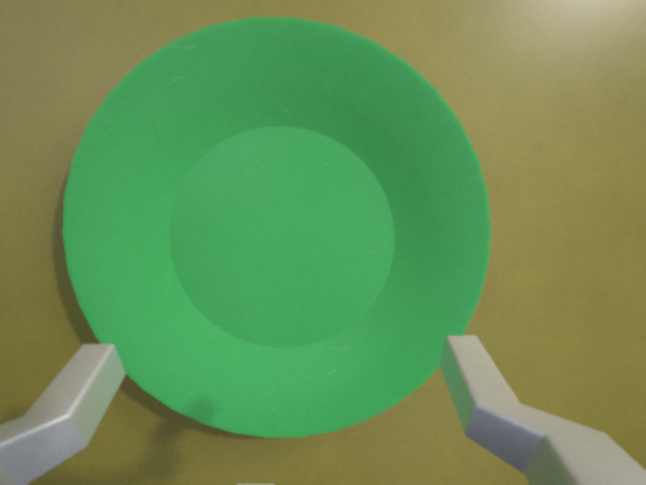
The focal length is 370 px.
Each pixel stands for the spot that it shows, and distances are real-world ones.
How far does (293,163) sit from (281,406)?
0.152 metres

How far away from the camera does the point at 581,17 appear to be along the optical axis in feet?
0.698

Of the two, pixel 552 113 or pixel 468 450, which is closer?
pixel 552 113

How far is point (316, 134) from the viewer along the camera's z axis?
0.714 ft

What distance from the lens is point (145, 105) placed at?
0.200 meters

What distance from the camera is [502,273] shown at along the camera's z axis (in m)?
0.240

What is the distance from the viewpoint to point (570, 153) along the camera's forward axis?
0.227m

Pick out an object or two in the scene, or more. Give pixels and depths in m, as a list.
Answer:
- plate [276, 226]: 0.227 m

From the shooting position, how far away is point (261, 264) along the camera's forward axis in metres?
0.231

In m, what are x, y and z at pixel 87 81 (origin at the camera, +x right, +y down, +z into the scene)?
(-0.136, -0.093, 0.214)

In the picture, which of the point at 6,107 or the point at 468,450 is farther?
the point at 468,450

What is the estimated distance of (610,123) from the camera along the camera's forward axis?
8.81 inches

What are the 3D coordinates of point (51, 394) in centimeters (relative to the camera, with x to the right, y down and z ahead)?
(-6.4, 3.6, 8.8)

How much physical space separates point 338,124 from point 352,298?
0.107 meters

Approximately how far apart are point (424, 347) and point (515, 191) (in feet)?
0.369

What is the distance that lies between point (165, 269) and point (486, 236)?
0.193 metres

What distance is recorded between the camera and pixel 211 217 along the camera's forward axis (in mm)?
225
